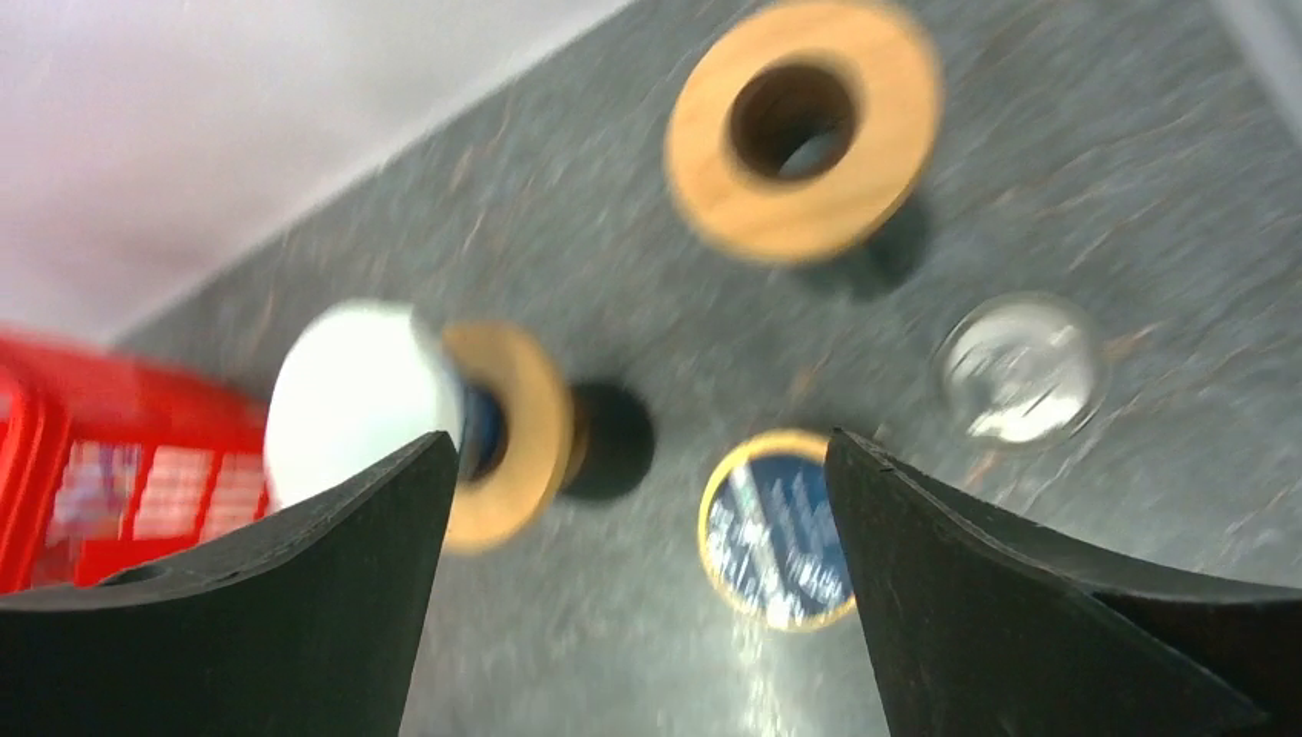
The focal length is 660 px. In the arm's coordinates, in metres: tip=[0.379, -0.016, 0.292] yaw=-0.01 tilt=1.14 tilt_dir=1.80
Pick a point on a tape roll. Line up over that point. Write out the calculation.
Tape roll: at (811, 88)
Going straight down, the gripper lands at: (860, 478)
Gap right in the picture: about 0.015 m (measured in the arm's xy plane; from this camera angle, the point appears left of the landing spot)
Gap up in the picture: about 0.170 m
Picture right, in the arm's axes = (cos(yaw), sin(yaw)) = (cos(-0.01), sin(-0.01)) = (1.000, -0.010)
Picture up, in the arm's axes = (-sin(yaw), cos(yaw)) = (0.010, 1.000)
Move = gap right * picture right + gap up * picture up = 0.015 * (1.000, -0.010) + 0.170 * (0.010, 1.000) = (0.017, 0.170) m
New position = tip + move = (0.379, -0.016) + (0.017, 0.170) = (0.396, 0.154) m
Length of the move = sqrt(0.017^2 + 0.170^2) = 0.171 m
Lined up before moving (within 0.02 m)? 0.171 >= 0.02, so no
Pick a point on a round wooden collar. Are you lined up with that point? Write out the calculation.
Round wooden collar: at (499, 356)
Going straight down, the gripper lands at: (860, 478)
Gap right in the picture: about -0.154 m
Gap up in the picture: about 0.063 m
Picture right, in the arm's axes = (cos(yaw), sin(yaw)) = (cos(-0.01), sin(-0.01)) = (1.000, -0.010)
Picture up, in the arm's axes = (-sin(yaw), cos(yaw)) = (0.010, 1.000)
Move = gap right * picture right + gap up * picture up = -0.154 * (1.000, -0.010) + 0.063 * (0.010, 1.000) = (-0.153, 0.065) m
New position = tip + move = (0.379, -0.016) + (-0.153, 0.065) = (0.226, 0.049) m
Length of the move = sqrt((-0.153)^2 + 0.065^2) = 0.166 m
Lined up (within 0.02 m)? 0.166 >= 0.02, so no
